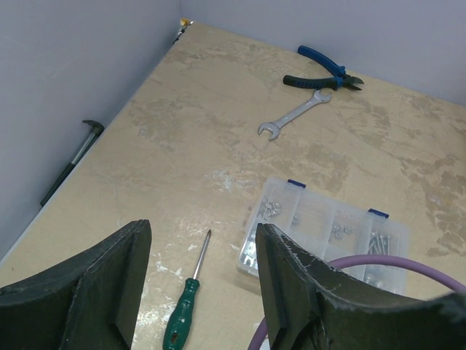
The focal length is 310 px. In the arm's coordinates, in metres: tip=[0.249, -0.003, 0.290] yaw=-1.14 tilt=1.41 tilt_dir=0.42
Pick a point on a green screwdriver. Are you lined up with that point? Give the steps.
Green screwdriver: at (179, 322)
Going straight down, the gripper lands at: (202, 318)
Offset right in the picture ~ -0.027 m
Offset up in the picture ~ -0.008 m
Picture right, in the arm's axes = (cos(yaw), sin(yaw)) = (cos(-1.14), sin(-1.14)) = (0.418, -0.909)
Picture up, in the arm's axes = (-sin(yaw), cos(yaw)) = (0.909, 0.418)
Move = offset right * picture right + offset up * picture up = -0.027 * (0.418, -0.909) + (-0.008) * (0.909, 0.418) = (-0.019, 0.021) m
Goal = tip + move = (0.249, -0.003) + (-0.019, 0.021) = (0.230, 0.018) m
Distance to move = sqrt((-0.019)**2 + 0.021**2) = 0.028 m
Lined up (within 0.02 m)? 0.028 >= 0.02, so no
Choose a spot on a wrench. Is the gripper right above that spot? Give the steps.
Wrench: at (273, 127)
Going straight down, the gripper lands at: (202, 318)
Offset right in the picture ~ 0.114 m
Offset up in the picture ~ 0.302 m
Picture right, in the arm's axes = (cos(yaw), sin(yaw)) = (cos(-1.14), sin(-1.14)) = (0.418, -0.909)
Picture up, in the arm's axes = (-sin(yaw), cos(yaw)) = (0.909, 0.418)
Move = offset right * picture right + offset up * picture up = 0.114 * (0.418, -0.909) + 0.302 * (0.909, 0.418) = (0.322, 0.023) m
Goal = tip + move = (0.249, -0.003) + (0.322, 0.023) = (0.571, 0.020) m
Distance to move = sqrt(0.322**2 + 0.023**2) = 0.323 m
Lined up (within 0.02 m)? 0.323 >= 0.02, so no
